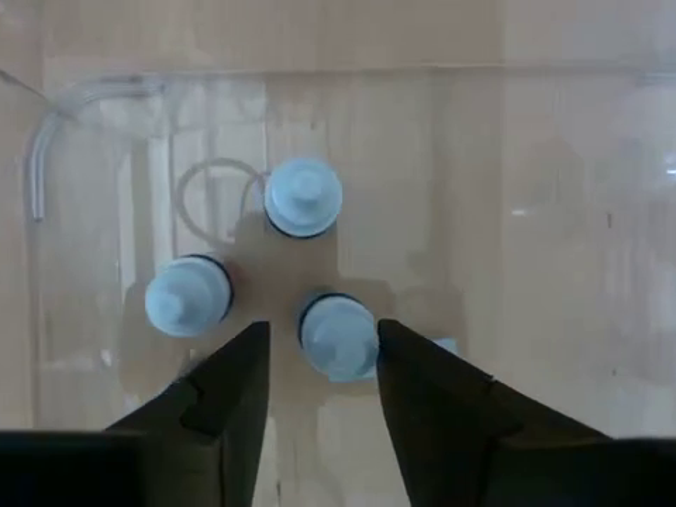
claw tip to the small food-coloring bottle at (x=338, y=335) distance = 11 mm
